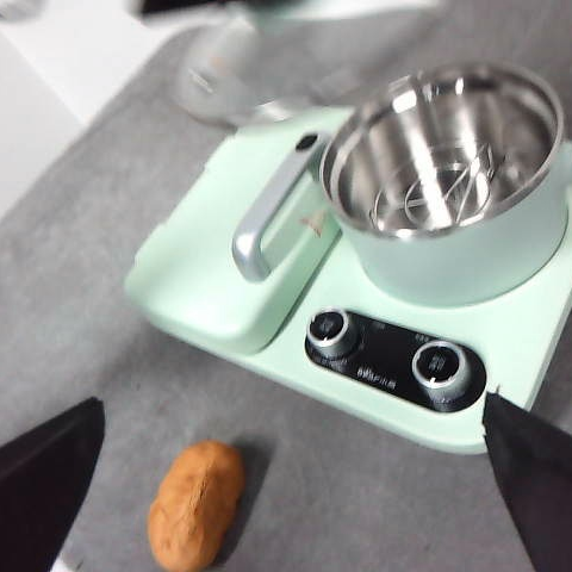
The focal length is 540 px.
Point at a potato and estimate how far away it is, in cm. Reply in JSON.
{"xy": [197, 504], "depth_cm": 38.3}
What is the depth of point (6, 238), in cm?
81.3
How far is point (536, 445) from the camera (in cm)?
9.8
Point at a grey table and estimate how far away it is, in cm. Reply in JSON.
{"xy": [47, 346], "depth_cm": 62.4}
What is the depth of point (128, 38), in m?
1.15
